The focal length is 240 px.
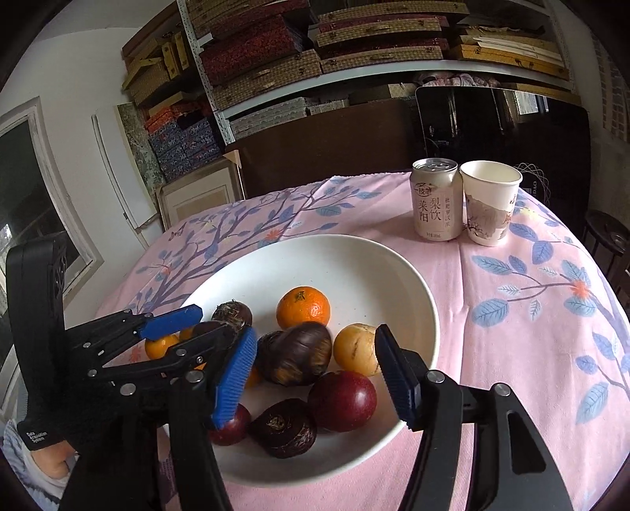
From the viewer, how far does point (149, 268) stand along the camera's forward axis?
1.470 ft

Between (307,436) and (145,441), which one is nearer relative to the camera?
(145,441)

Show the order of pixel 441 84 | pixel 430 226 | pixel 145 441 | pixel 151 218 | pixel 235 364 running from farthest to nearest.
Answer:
pixel 151 218 > pixel 441 84 > pixel 430 226 > pixel 235 364 > pixel 145 441

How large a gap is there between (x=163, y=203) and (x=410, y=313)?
61.12 inches

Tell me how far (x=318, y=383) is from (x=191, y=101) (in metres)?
1.80

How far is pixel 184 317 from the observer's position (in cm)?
17.9

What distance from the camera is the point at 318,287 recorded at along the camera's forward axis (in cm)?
25.3

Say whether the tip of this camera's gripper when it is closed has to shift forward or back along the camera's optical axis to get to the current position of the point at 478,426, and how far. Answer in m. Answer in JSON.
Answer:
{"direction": "back", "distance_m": 0.072}

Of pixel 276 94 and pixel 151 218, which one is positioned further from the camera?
pixel 151 218

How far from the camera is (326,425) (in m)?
0.12

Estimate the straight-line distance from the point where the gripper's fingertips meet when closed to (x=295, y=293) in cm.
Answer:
7.3

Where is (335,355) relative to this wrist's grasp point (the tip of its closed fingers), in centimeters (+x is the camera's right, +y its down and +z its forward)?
(1.1, 2.0, 2.1)

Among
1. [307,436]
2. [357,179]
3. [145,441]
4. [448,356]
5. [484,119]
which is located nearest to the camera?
[145,441]

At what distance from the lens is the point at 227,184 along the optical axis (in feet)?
3.67

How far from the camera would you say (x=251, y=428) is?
5.09 inches

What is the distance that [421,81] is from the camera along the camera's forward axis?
0.79 m

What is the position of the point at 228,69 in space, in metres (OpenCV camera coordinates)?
(-0.388, -0.876, 0.745)

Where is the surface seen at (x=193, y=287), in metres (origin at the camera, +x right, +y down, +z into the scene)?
(-0.188, 0.029, 0.334)

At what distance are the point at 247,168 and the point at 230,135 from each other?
0.22 meters

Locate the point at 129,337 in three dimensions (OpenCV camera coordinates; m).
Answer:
(-0.147, 0.054, 0.142)

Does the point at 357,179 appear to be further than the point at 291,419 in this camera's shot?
Yes

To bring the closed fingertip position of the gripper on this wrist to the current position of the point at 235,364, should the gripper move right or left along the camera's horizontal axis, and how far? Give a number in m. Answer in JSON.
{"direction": "left", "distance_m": 0.033}

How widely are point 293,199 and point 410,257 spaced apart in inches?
10.97

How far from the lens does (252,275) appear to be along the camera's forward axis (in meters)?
0.28

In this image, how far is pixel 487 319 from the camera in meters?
0.16

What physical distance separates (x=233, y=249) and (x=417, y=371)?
377 mm

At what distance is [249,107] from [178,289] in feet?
3.29
